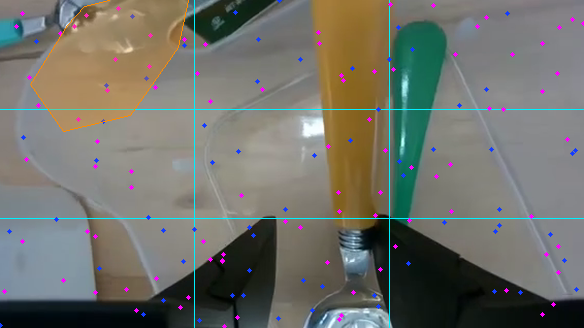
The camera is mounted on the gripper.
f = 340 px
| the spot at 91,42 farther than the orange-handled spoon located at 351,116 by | 2.9 inches |
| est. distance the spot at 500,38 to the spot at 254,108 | 4.3 inches |
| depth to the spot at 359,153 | 3.9 inches |
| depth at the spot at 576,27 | 5.2 inches |
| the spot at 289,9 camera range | 6.1 inches |
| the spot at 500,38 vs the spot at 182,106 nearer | The spot at 500,38 |
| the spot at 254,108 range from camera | 6.2 inches |
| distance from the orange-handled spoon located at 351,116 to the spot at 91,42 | 5.8 inches |
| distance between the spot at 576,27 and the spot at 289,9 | 4.7 inches |
